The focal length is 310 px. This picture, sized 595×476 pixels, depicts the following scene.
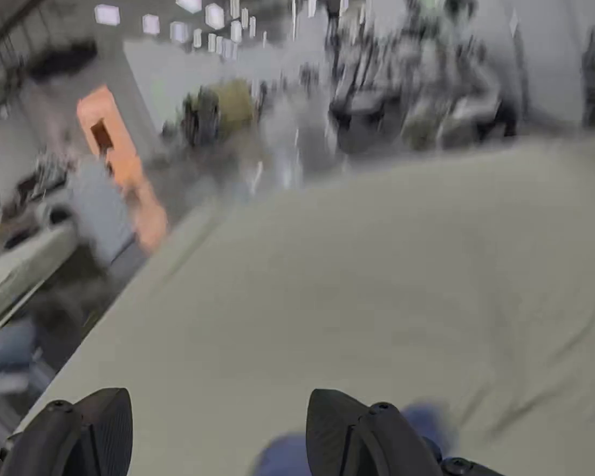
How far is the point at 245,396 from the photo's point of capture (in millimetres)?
419

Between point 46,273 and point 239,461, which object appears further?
point 46,273

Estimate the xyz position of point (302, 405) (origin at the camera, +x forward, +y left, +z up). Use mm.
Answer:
(386, -17, -230)

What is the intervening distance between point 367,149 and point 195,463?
331.5 cm

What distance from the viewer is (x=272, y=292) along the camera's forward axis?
64.6 centimetres

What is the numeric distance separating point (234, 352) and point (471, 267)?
46.7cm

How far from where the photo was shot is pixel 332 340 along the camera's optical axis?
1.583 ft

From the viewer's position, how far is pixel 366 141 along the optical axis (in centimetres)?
356.3

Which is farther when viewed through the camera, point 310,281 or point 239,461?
point 310,281

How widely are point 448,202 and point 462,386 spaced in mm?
538

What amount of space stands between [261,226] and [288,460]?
753 millimetres

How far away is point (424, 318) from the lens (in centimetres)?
46.6

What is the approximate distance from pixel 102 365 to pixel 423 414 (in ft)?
2.125

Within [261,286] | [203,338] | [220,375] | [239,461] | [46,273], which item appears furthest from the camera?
[46,273]

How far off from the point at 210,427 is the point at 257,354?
0.151 meters

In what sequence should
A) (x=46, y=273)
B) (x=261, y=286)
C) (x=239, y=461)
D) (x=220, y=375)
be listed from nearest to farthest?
(x=239, y=461), (x=220, y=375), (x=261, y=286), (x=46, y=273)

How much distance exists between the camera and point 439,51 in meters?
2.239

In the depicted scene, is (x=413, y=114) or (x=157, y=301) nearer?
(x=157, y=301)

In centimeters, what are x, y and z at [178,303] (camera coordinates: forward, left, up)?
(70.8, 29.3, -16.4)

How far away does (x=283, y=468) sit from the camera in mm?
294

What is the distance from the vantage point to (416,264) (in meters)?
0.590

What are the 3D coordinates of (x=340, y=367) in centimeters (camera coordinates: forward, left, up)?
(42.8, -7.1, -18.8)

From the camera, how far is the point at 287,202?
1.104 meters
